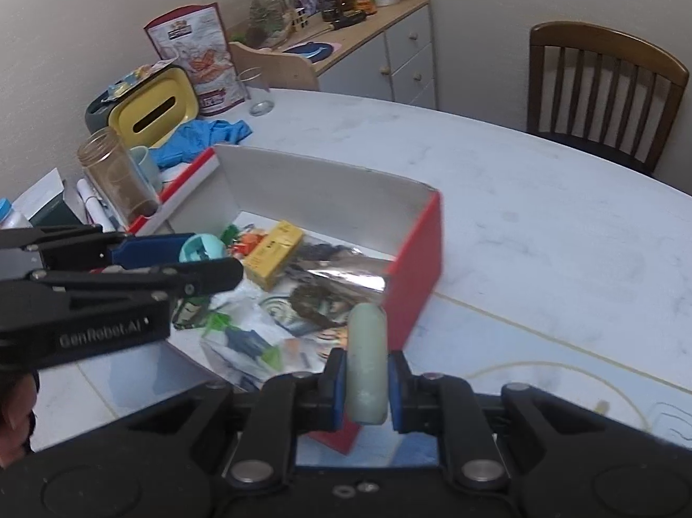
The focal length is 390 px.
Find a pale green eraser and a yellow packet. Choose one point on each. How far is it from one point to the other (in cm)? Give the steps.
Pale green eraser: pixel (367, 361), depth ≈ 13.1 cm
Yellow packet: pixel (274, 252), depth ≈ 40.2 cm
Difference in the image plane ≈ 11.0 cm
Depth difference = 40.2 - 13.1 = 27.1 cm
Distance = √(difference in the image plane² + depth difference²) = √(11.0² + 27.1²) = 29.2 cm
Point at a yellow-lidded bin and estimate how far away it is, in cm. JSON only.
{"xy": [153, 111], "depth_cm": 58.4}
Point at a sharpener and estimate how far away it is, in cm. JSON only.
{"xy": [201, 247], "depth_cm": 22.5}
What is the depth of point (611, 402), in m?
0.29
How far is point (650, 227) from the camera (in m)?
0.39
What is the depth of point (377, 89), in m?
0.91
